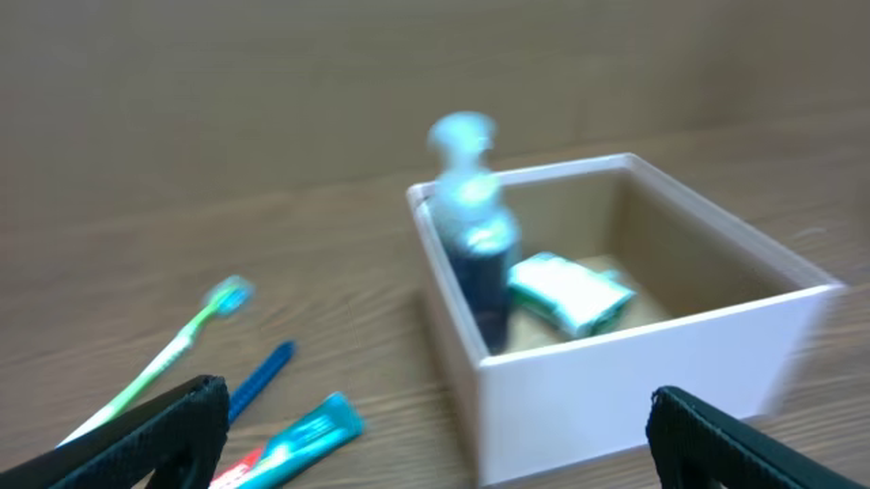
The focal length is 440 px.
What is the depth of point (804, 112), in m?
0.704
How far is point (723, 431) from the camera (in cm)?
7.2
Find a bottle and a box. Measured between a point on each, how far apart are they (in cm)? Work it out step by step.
Bottle: pixel (476, 223), depth ≈ 27.7 cm
Box: pixel (726, 310), depth ≈ 21.2 cm
Difference across the image ≈ 12.4 cm
Depth difference = 27.7 - 21.2 = 6.5 cm
Distance = √(difference across the image² + depth difference²) = √(12.4² + 6.5²) = 14.0 cm
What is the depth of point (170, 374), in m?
0.331
